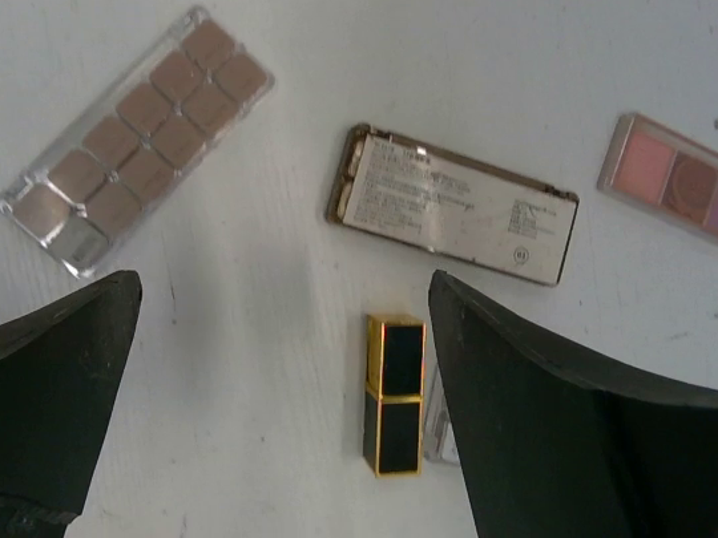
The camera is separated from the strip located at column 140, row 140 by 23.7 cm.
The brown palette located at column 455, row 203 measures 5.1 cm across.
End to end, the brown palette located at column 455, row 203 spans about 13.0 cm.
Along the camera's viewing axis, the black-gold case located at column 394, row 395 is 24.6 cm out.
